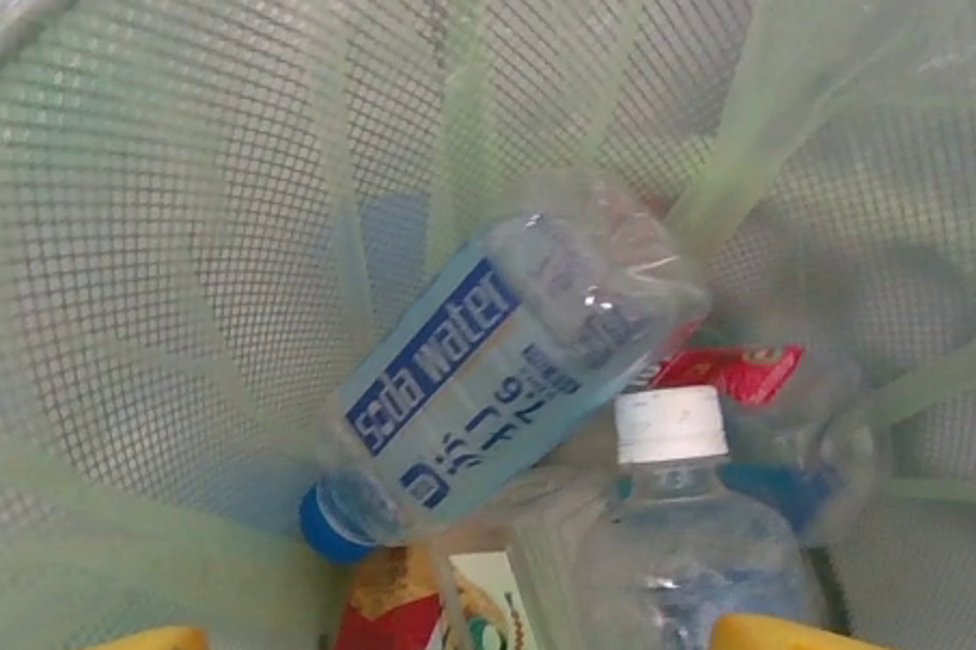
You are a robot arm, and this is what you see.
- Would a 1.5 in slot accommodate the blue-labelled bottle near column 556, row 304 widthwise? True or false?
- False
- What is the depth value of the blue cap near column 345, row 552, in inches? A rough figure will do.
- About 11 in
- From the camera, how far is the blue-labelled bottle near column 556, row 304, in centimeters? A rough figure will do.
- About 21 cm
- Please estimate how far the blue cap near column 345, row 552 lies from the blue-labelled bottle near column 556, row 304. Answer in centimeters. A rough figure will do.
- About 13 cm
